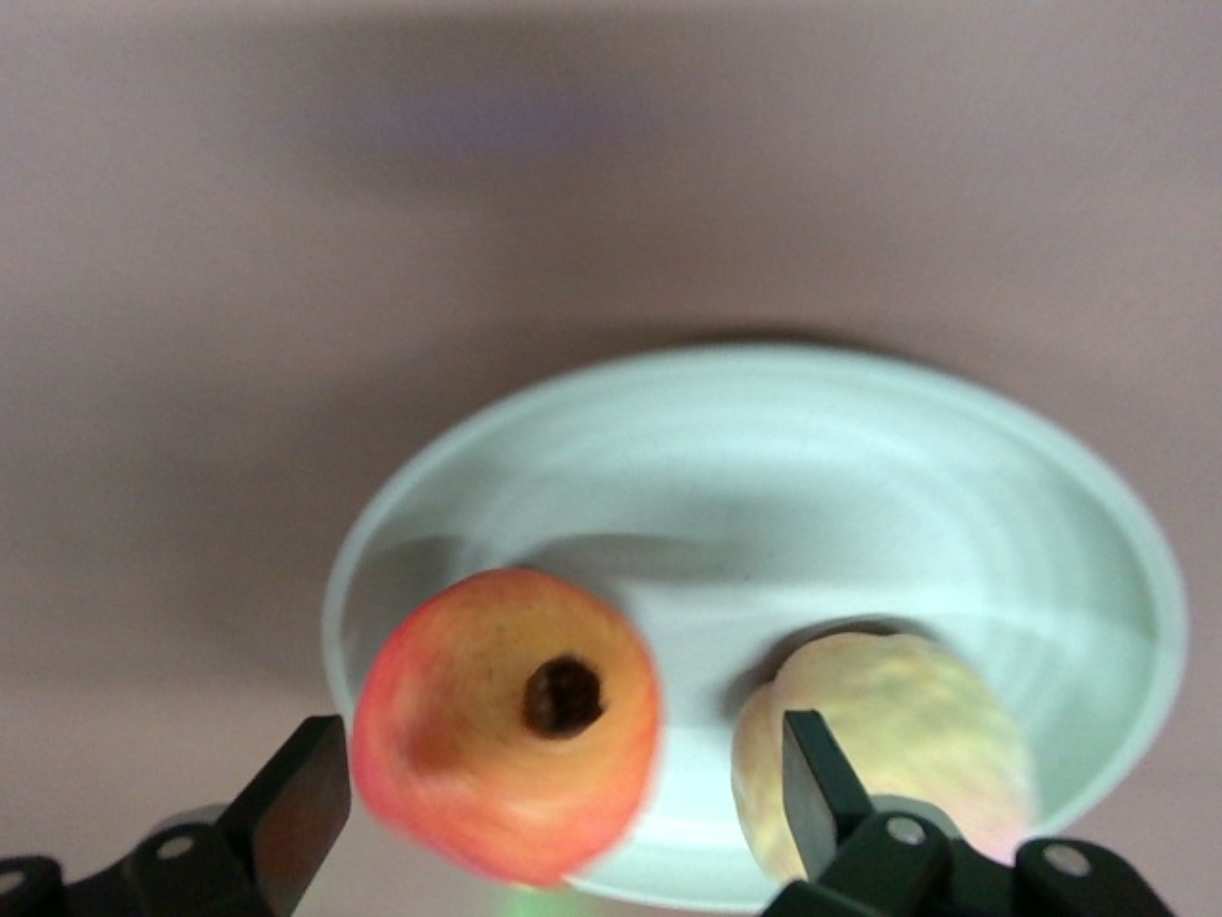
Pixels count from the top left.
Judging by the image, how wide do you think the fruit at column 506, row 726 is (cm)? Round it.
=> Something like 7 centimeters.
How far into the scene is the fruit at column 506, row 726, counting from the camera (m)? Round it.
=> About 0.16 meters.
